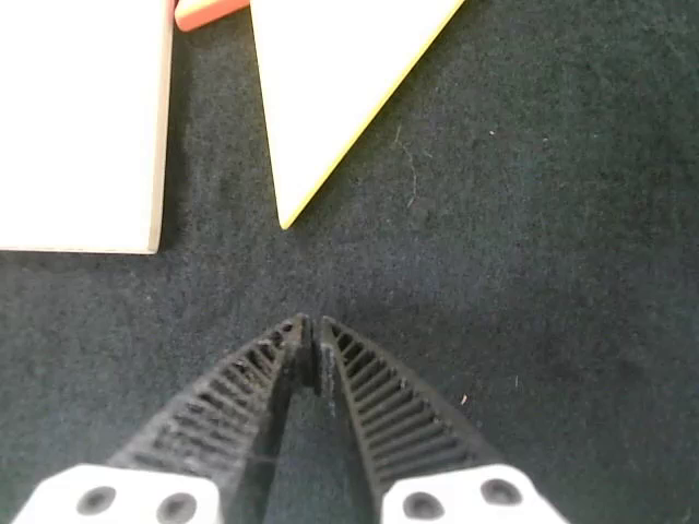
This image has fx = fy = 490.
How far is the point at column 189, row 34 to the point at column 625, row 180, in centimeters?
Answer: 13.7 cm
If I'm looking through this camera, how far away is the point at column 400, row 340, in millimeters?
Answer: 144 mm
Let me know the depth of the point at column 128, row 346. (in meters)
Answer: 0.142 m
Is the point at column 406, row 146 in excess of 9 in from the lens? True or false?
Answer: false
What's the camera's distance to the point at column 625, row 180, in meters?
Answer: 0.148 m
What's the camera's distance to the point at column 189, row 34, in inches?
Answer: 5.8 in
